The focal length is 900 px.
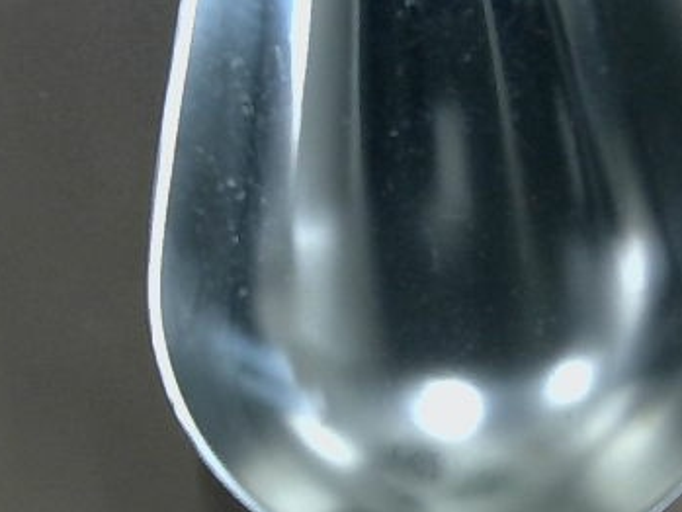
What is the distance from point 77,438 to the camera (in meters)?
0.188

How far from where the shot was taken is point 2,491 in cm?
18.9

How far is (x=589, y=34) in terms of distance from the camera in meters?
0.167

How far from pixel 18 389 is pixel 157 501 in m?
0.036

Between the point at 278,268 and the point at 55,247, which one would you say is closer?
the point at 278,268

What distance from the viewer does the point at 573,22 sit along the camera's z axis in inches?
6.61

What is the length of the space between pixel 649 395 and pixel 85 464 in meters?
0.113

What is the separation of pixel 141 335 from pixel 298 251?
43 mm

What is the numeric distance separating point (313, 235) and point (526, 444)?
5.4cm

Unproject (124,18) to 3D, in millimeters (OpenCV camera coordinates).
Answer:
(-43, -47, 188)

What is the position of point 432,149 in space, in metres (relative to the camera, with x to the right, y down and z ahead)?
(0.017, -0.020, 0.170)

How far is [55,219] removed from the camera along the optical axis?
0.189 metres

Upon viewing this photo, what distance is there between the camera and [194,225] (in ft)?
0.507

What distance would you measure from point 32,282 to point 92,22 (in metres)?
0.053

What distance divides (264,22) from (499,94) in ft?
0.146

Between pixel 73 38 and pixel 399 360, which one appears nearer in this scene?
pixel 399 360

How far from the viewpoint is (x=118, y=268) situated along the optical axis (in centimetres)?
18.7

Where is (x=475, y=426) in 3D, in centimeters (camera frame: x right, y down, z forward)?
(2.4, 3.1, 16.1)

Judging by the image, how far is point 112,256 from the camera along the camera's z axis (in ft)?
0.615

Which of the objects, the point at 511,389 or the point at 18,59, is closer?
the point at 511,389

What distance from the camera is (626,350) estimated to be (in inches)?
6.36
